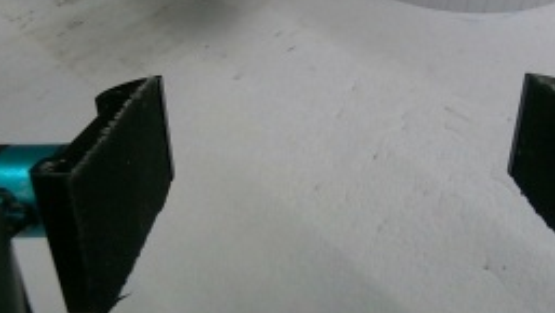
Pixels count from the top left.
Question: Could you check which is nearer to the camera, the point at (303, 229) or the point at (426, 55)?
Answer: point at (303, 229)

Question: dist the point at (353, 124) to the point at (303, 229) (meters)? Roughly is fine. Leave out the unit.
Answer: 0.06

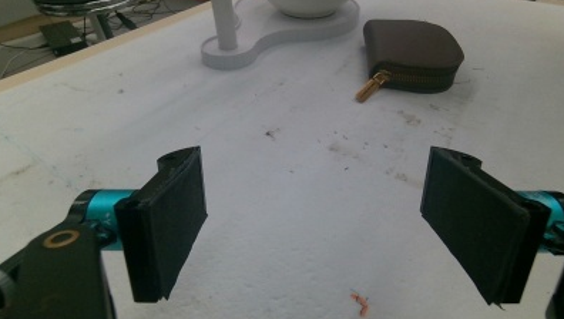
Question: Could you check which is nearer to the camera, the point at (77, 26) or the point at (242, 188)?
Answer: point at (242, 188)

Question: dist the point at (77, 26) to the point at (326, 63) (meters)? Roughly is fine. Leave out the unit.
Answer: 2.24

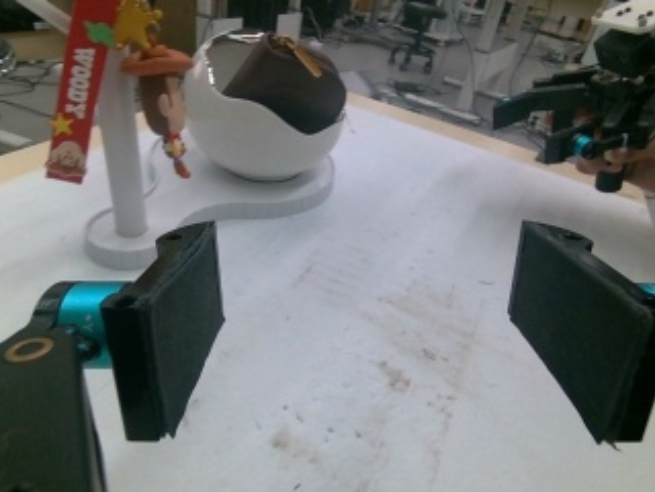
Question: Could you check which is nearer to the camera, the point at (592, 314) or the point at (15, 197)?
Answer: point at (592, 314)

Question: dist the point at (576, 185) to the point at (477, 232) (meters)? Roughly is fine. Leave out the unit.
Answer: 0.22

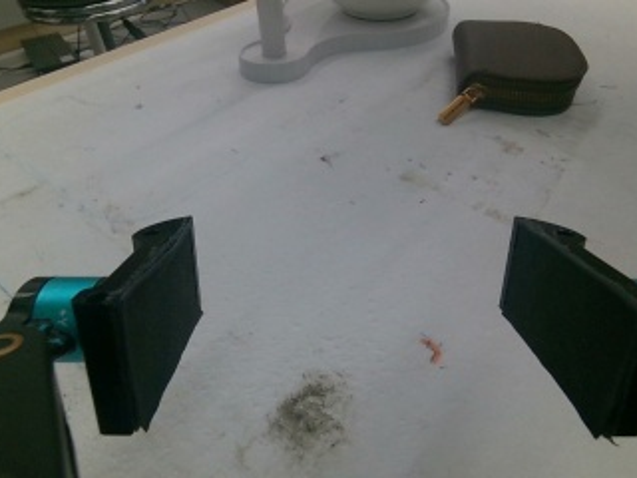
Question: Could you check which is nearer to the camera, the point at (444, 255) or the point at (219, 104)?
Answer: point at (444, 255)

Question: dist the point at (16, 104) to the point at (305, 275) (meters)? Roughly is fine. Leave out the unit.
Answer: 0.29

